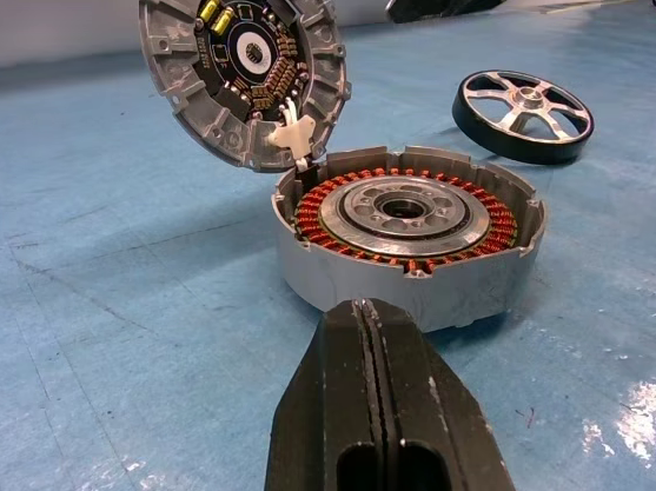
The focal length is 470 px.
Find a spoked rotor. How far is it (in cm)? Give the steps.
Pixel: (521, 111)
Opposite edges: (456, 95), (588, 139)
Apparent size = √((588 − 456)² + (139 − 95)²) = 139 px
Actual size ≈ 8.0 cm
Distance = focal length × actual size ÷ apparent size = 470 × 8.0 ÷ 139 = 27.1 cm
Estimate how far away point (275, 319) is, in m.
0.16
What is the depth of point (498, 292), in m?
0.14
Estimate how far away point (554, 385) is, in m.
0.14
